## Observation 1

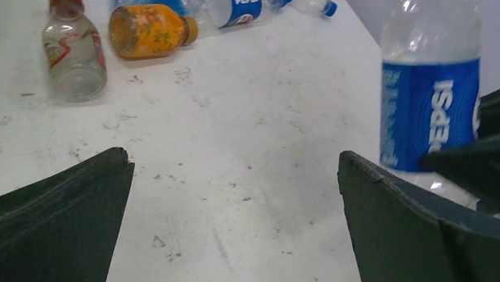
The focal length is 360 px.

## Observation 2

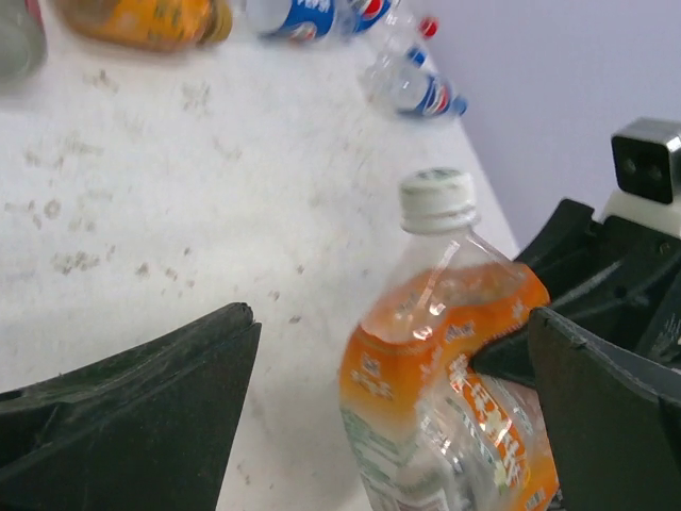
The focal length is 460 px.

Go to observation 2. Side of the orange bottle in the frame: left.
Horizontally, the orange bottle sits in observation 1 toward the left.
